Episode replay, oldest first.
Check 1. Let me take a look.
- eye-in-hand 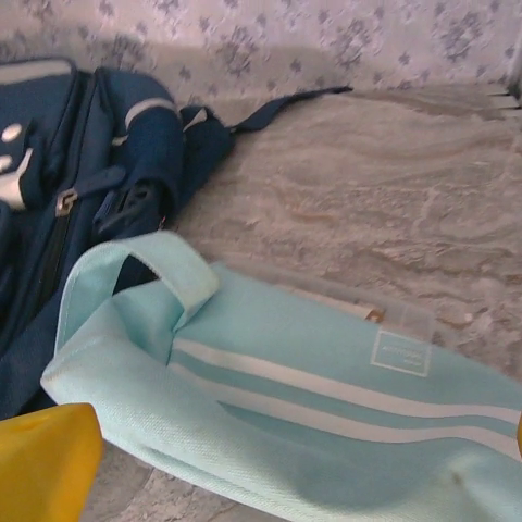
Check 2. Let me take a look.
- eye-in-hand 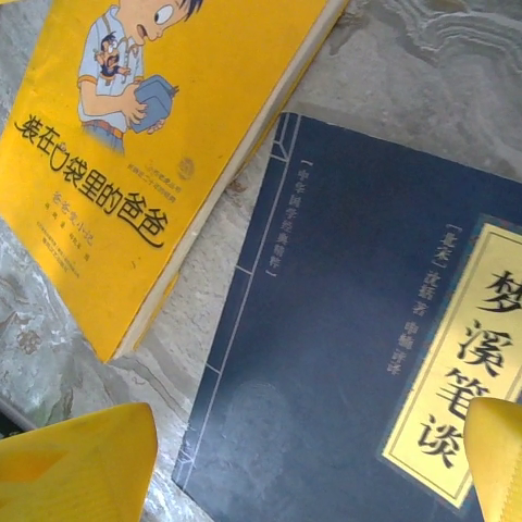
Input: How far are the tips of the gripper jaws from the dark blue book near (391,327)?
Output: 7.1 cm away.
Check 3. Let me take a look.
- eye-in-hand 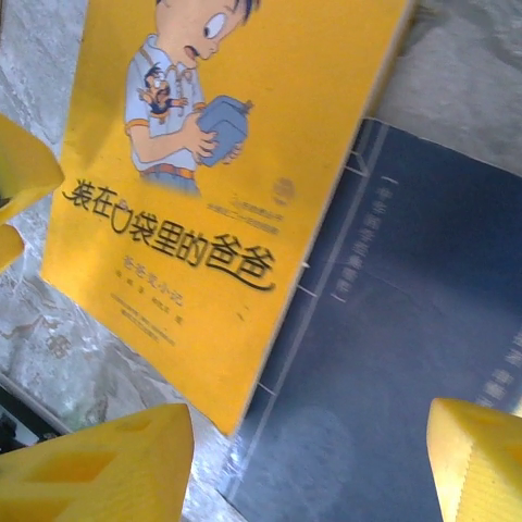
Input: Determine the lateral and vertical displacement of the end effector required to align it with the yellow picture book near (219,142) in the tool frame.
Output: The offset is 3.5 cm left and 4.3 cm up.
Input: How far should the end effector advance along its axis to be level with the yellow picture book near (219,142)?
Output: 10.1 cm.
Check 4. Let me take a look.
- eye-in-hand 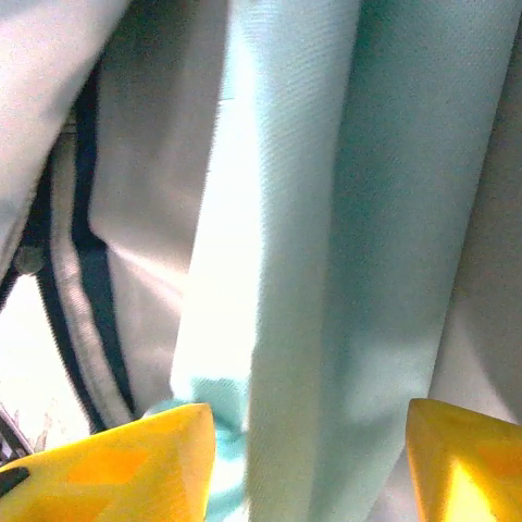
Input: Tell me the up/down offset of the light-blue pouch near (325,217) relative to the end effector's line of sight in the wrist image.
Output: 4.4 cm up.
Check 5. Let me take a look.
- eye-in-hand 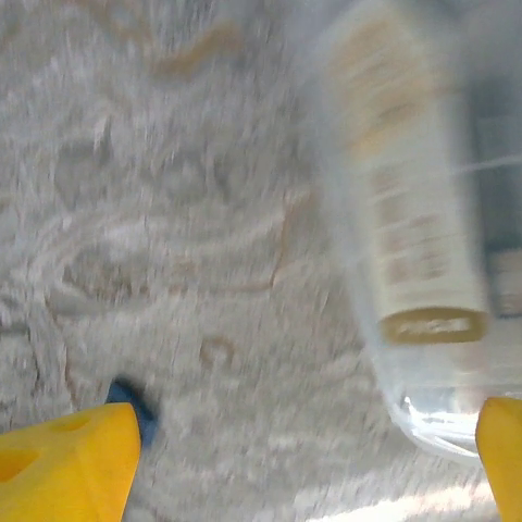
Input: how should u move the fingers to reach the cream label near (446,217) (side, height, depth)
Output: It needs 3.4 cm right, 3.7 cm up and 2.9 cm forward.
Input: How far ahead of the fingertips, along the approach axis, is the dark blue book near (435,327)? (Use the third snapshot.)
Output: About 5.6 cm along the axis.
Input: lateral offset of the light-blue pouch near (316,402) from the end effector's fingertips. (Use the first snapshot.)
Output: 0.3 cm right, approximately.
